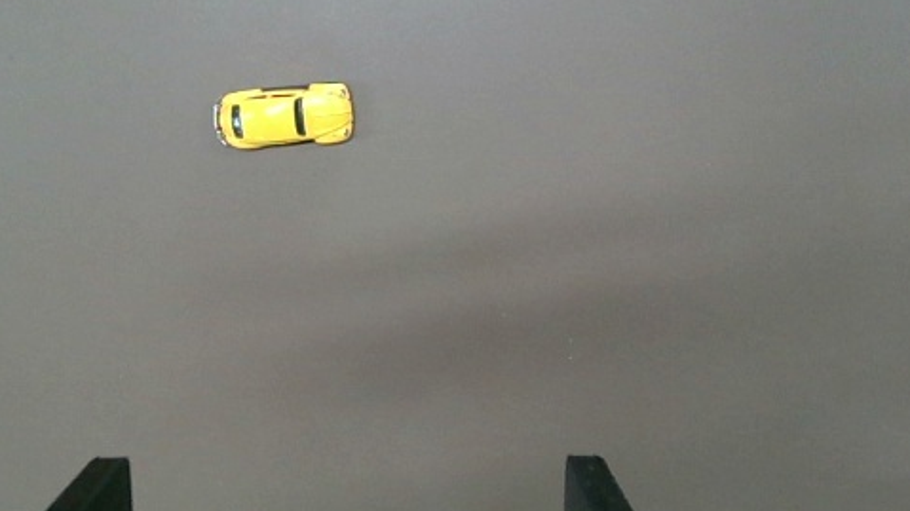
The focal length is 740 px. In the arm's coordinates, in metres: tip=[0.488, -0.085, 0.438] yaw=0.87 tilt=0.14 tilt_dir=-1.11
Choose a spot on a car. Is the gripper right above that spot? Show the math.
Car: pixel (282, 116)
Spot straight below the gripper: (414, 149)
Offset right in the picture ≈ -0.100 m
Offset up in the picture ≈ 0.032 m
Picture right, in the arm's axes = (cos(yaw), sin(yaw)) = (cos(0.87), sin(0.87)) = (0.645, 0.764)
Picture up, in the arm's axes = (-sin(yaw), cos(yaw)) = (-0.764, 0.645)
Move = offset right × picture right + offset up × picture up = -0.100 × (0.645, 0.764) + 0.032 × (-0.764, 0.645) = (-0.089, -0.056) m
Goal = tip + move = (0.488, -0.085) + (-0.089, -0.056) = (0.399, -0.141) m
Distance to move = √((-0.089)² + (-0.056)²) = 0.105 m
Lined up (within 0.02 m)? 0.105 ≥ 0.02, so no
